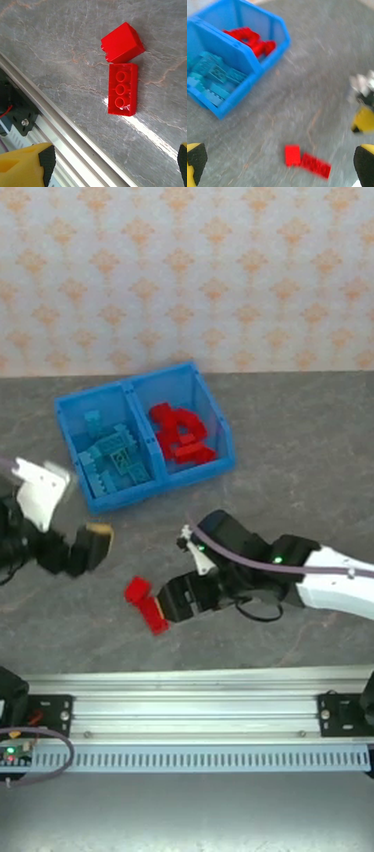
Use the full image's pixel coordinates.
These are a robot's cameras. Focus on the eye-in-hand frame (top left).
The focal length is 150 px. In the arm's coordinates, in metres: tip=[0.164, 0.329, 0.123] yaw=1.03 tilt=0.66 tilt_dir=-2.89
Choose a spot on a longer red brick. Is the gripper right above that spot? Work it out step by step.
Longer red brick: at (123, 90)
Going straight down, the gripper lands at: (158, 119)
Gap right in the picture: about -0.040 m
Gap up in the picture: about 0.036 m
Picture right, in the arm's axes = (cos(yaw), sin(yaw)) = (cos(1.03), sin(1.03)) = (0.515, 0.857)
Picture up, in the arm's axes = (-sin(yaw), cos(yaw)) = (-0.857, 0.515)
Move = gap right * picture right + gap up * picture up = -0.040 * (0.515, 0.857) + 0.036 * (-0.857, 0.515) = (-0.051, -0.016) m
Target = tip + move = (0.164, 0.329) + (-0.051, -0.016) = (0.113, 0.313) m
Distance to move = sqrt((-0.051)^2 + (-0.016)^2) = 0.053 m
Lined up (within 0.02 m)? 0.053 >= 0.02, so no
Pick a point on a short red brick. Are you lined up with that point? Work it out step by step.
Short red brick: at (123, 43)
Going straight down, the gripper lands at: (158, 119)
Gap right in the picture: about -0.031 m
Gap up in the picture: about 0.090 m
Picture right, in the arm's axes = (cos(yaw), sin(yaw)) = (cos(1.03), sin(1.03)) = (0.515, 0.857)
Picture up, in the arm's axes = (-sin(yaw), cos(yaw)) = (-0.857, 0.515)
Move = gap right * picture right + gap up * picture up = -0.031 * (0.515, 0.857) + 0.090 * (-0.857, 0.515) = (-0.093, 0.020) m
Target = tip + move = (0.164, 0.329) + (-0.093, 0.020) = (0.071, 0.349) m
Distance to move = sqrt((-0.093)^2 + 0.020^2) = 0.095 m
Lined up (within 0.02 m)? 0.095 >= 0.02, so no
